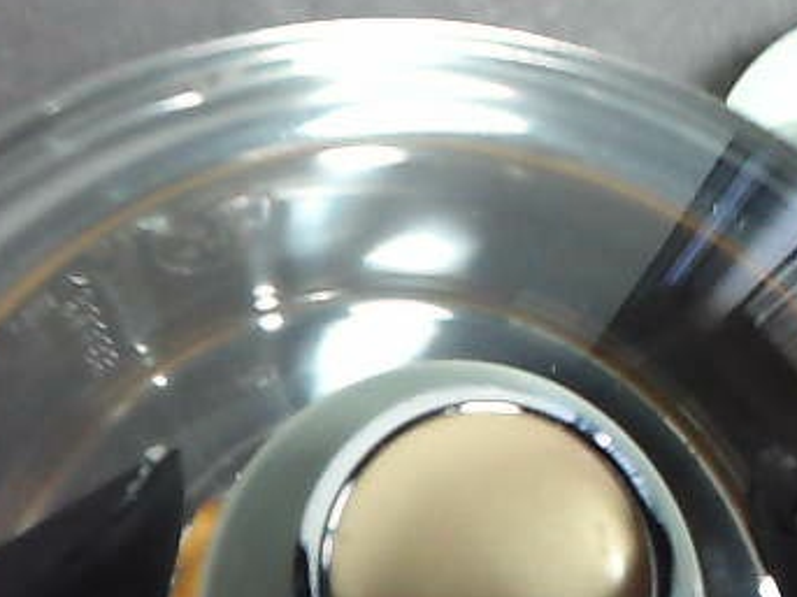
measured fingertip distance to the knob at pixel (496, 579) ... 1.4 centimeters
